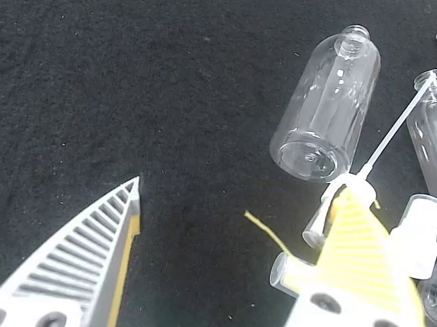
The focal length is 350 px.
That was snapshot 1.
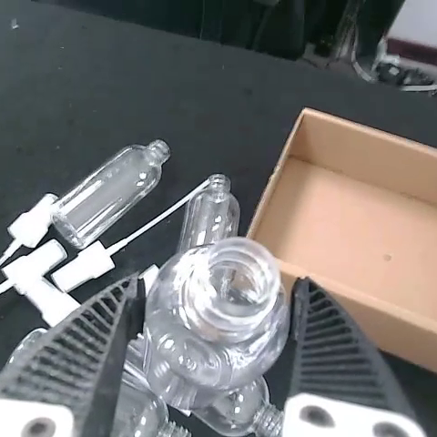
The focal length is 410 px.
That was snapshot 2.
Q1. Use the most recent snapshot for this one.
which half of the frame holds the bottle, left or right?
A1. left

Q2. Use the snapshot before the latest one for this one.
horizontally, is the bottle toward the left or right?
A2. right

